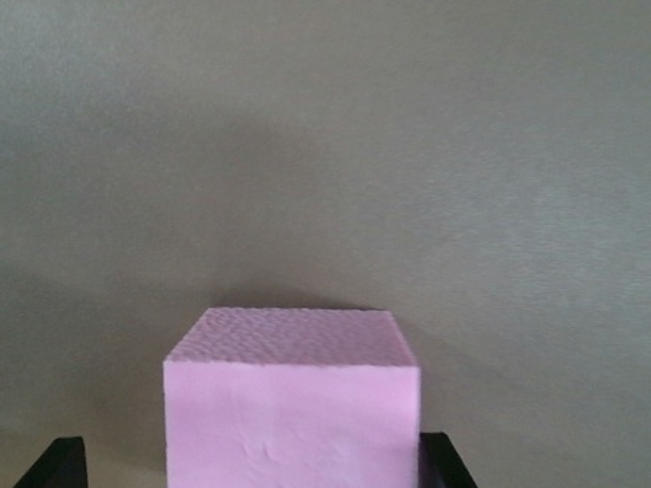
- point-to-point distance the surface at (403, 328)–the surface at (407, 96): 7.5 centimetres
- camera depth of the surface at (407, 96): 17.9 centimetres
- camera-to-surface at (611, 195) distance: 18.2 centimetres
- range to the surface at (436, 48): 17.7 centimetres
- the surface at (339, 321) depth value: 16.9 centimetres
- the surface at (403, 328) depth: 18.6 centimetres
